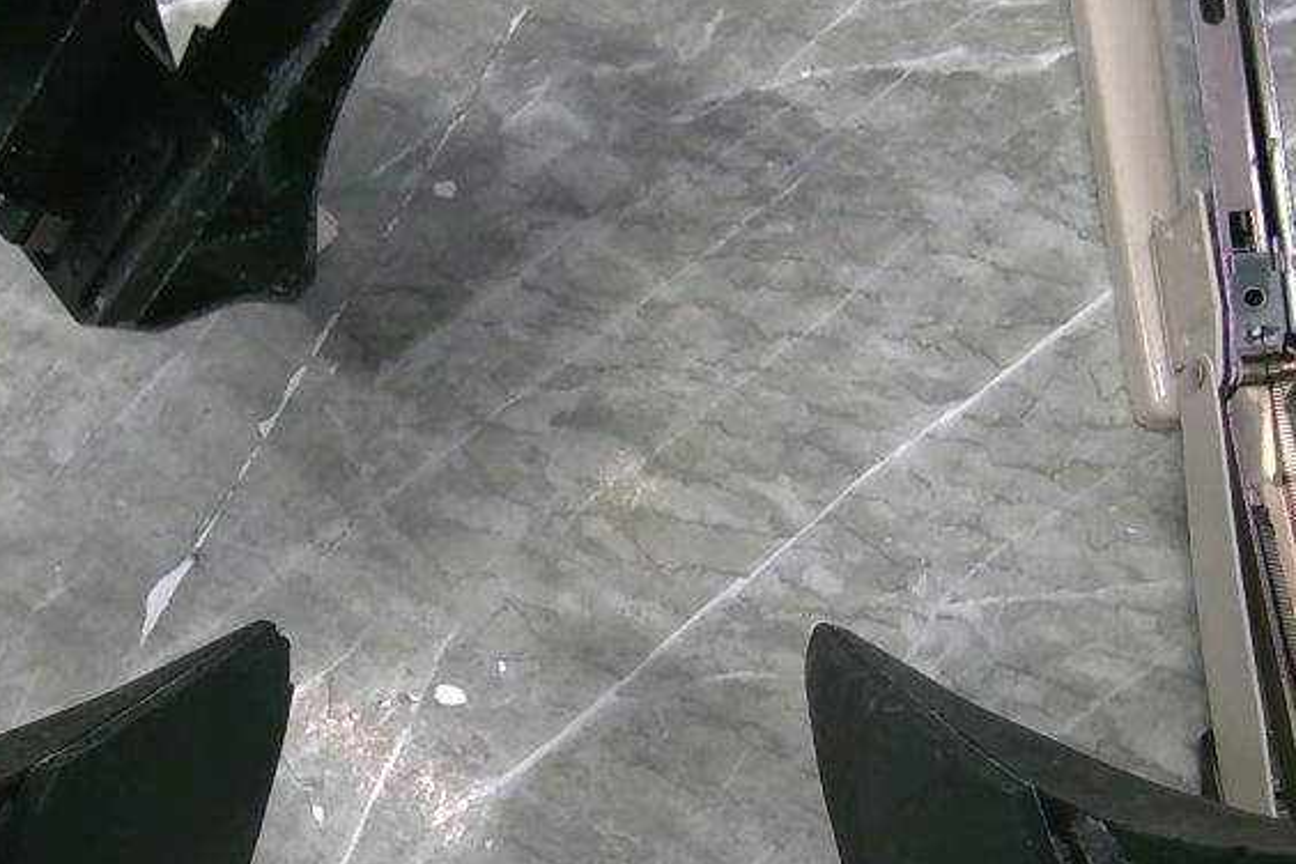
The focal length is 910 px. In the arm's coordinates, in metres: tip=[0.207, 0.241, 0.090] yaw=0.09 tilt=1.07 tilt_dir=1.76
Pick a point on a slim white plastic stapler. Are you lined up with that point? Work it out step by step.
Slim white plastic stapler: at (1140, 196)
Where the gripper would land if it went straight down: (617, 669)
Offset right in the image: about 0.133 m
Offset up in the image: about 0.114 m
Image right, in the arm's axes = (cos(yaw), sin(yaw)) = (cos(0.09), sin(0.09)) = (0.996, 0.090)
Image up, in the arm's axes = (-sin(yaw), cos(yaw)) = (-0.090, 0.996)
Move = offset right * image right + offset up * image up = 0.133 * (0.996, 0.090) + 0.114 * (-0.090, 0.996) = (0.122, 0.126) m
Goal = tip + move = (0.207, 0.241) + (0.122, 0.126) = (0.329, 0.367) m
Distance to move = sqrt(0.122^2 + 0.126^2) = 0.175 m
Lined up (within 0.02 m)? 0.175 >= 0.02, so no
